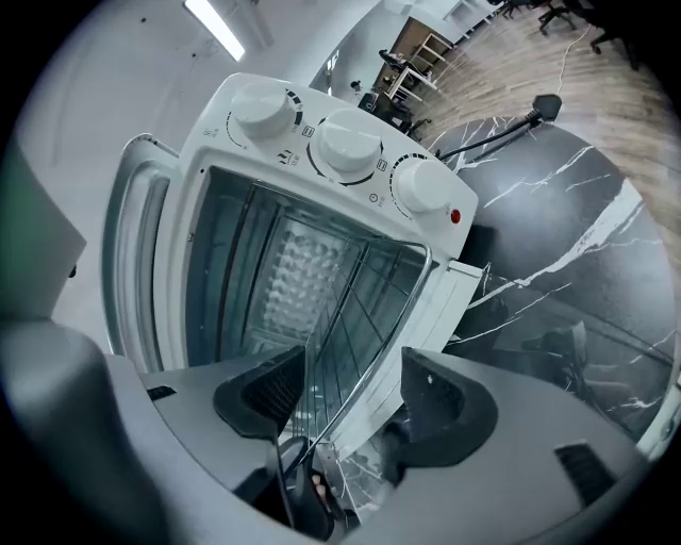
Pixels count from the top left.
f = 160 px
1. Find a small red lamp and give the pixel. Don't guess: give "can't see it" if it isn't shown.
(457, 216)
2. Say which is more distant from the camera: the point at (361, 145) or the point at (438, 347).
the point at (438, 347)
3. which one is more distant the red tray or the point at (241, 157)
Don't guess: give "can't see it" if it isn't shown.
can't see it
